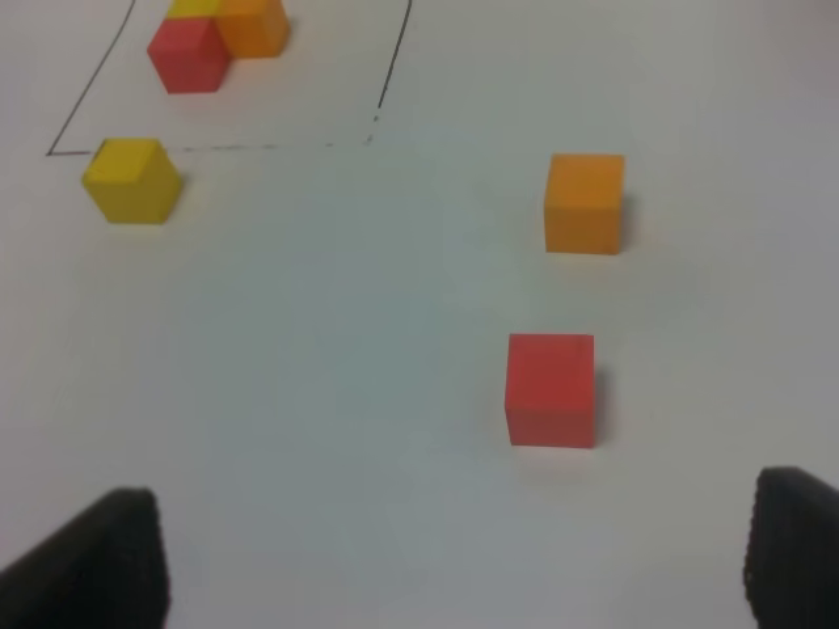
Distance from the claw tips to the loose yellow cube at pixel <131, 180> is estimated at 0.436 metres.
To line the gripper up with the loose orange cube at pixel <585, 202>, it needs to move 0.094 metres right.
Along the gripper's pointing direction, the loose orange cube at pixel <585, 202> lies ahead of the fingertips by 0.317 metres.
